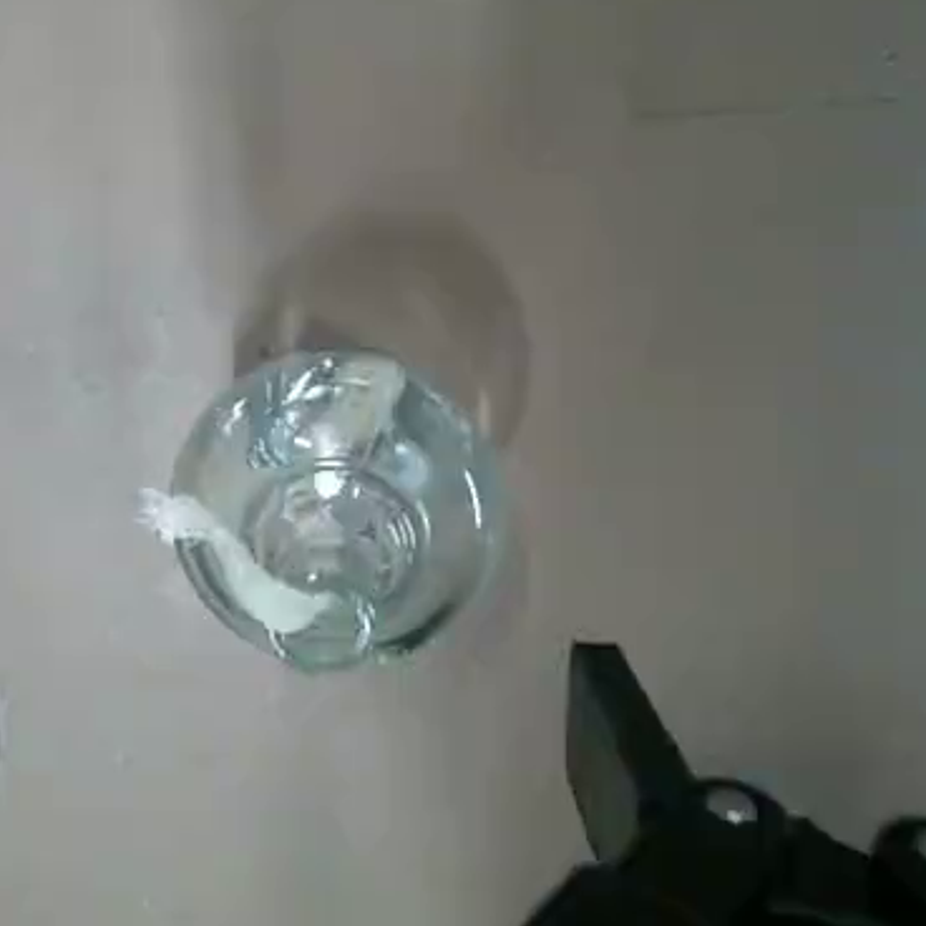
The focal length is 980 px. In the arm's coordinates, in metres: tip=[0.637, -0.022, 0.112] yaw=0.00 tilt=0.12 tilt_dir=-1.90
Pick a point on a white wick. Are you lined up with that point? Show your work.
White wick: pixel (260, 592)
Going straight down, the gripper lands at: (306, 558)
Gap right in the image: about -0.008 m
Gap up in the image: about -0.004 m
Image right, in the arm's axes = (cos(yaw), sin(yaw)) = (cos(0.00), sin(0.00)) = (1.000, 0.000)
Image up, in the arm's axes = (-sin(yaw), cos(yaw)) = (0.000, 1.000)
Move = gap right * image right + gap up * image up = -0.008 * (1.000, 0.000) + (-0.004) * (0.000, 1.000) = (-0.008, -0.004) m
Goal = tip + move = (0.637, -0.022) + (-0.008, -0.004) = (0.629, -0.026) m
Length of the move = sqrt((-0.008)^2 + (-0.004)^2) = 0.009 m
Lined up (within 0.02 m)? 0.009 < 0.02, so yes
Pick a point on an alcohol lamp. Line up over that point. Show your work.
Alcohol lamp: pixel (335, 517)
Going straight down, the gripper lands at: (306, 558)
Gap right in the image: about 0.005 m
Gap up in the image: about 0.001 m
Image right, in the arm's axes = (cos(yaw), sin(yaw)) = (cos(0.00), sin(0.00)) = (1.000, 0.000)
Image up, in the arm's axes = (-sin(yaw), cos(yaw)) = (0.000, 1.000)
Move = gap right * image right + gap up * image up = 0.005 * (1.000, 0.000) + 0.001 * (0.000, 1.000) = (0.005, 0.001) m
Goal = tip + move = (0.637, -0.022) + (0.005, 0.001) = (0.642, -0.021) m
Length of the move = sqrt(0.005^2 + 0.001^2) = 0.005 m
Lined up before moving (within 0.02 m)? 0.005 < 0.02, so yes
